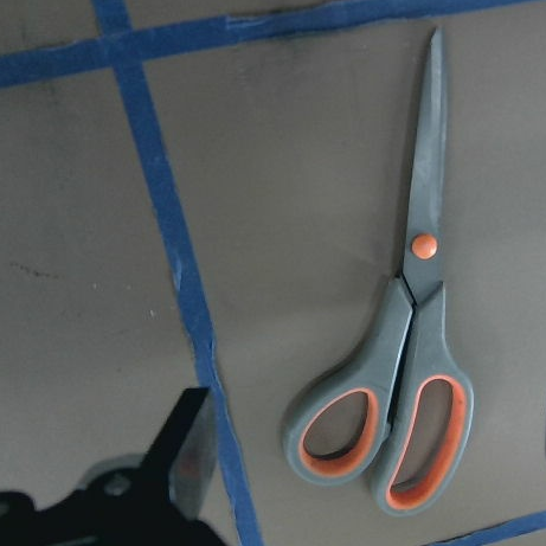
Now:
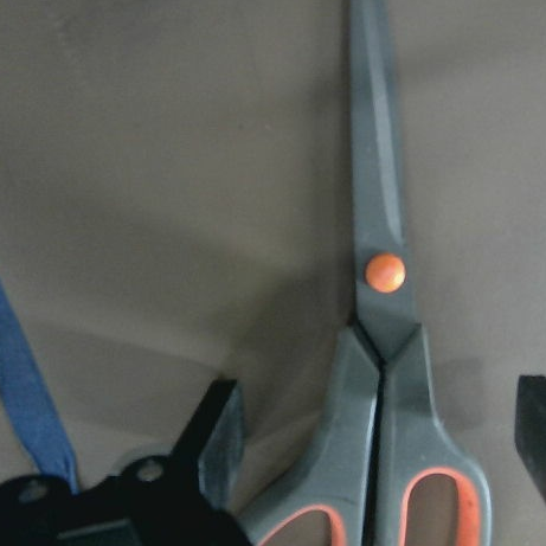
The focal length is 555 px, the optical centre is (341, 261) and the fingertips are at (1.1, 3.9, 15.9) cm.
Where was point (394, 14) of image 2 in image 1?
[456, 77]
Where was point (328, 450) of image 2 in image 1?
[373, 355]
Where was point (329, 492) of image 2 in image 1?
[371, 381]
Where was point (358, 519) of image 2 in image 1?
[387, 400]
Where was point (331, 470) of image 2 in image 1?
[372, 368]
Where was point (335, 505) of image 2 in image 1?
[373, 390]
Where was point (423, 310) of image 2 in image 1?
[446, 273]
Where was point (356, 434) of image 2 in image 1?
[392, 347]
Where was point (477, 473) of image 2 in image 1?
[467, 383]
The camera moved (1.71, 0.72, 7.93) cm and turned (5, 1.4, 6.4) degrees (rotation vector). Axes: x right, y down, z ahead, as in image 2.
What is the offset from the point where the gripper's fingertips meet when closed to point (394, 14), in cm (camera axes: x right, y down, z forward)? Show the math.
In image 1: (456, 77)
Lens distortion: small
Without the rotation = (456, 77) rotated by (-5, -1.4, -6.4) degrees = (421, 119)
Shift in y = 119 - 14 = 105 px
Pixels from centre = 119 - 261 = -142 px
Depth = (focal length * move down - pixels from centre * move ahead) / shift = (555 * 0.72 - (-142) * 7.93) / 105 = (399.6 - (-1126.06)) / 105 = 1525.66 / 105 = 14.5 cm
Right of the camera = (x - centre x) * depth / focal length = (394 - 341) * 14.5 / 555 = 1.4 cm
Down from the camera = (y - centre y) * depth / focal length = (14 - 261) * 14.5 / 555 = -6.5 cm
Offset = (right, down, depth) - fingertips = (1.4, -6.5, 14.5) - (1.1, 3.9, 15.9) = (0.3, -10.4, -1.4) cm
If I closed now, would that point be between the fingertips? no
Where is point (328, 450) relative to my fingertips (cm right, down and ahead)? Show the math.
In image 1: (373, 355)
Lens distortion: small
Without the rotation = (373, 355) rotated by (-5, -1.4, -6.4) degrees = (373, 402)
Shift in y = 402 - 450 = -48 px
Pixels from centre = 402 - 261 = 141 px
Depth = (focal length * move down - pixels from centre * move ahead) / shift = (555 * 0.72 - 141 * 7.93) / (-48) = (399.6 - 1118.13) / (-48) = -718.53 / (-48) = 15.0 cm
Right of the camera = (x - centre x) * depth / focal length = (328 - 341) * 15.0 / 555 = -0.4 cm
Down from the camera = (y - centre y) * depth / focal length = (450 - 261) * 15.0 / 555 = 5.1 cm
Offset = (right, down, depth) - fingertips = (-0.4, 5.1, 15.0) - (1.1, 3.9, 15.9) = (-1.5, 1.2, -0.9) cm
If I closed now, would that point be between the fingertips? maybe
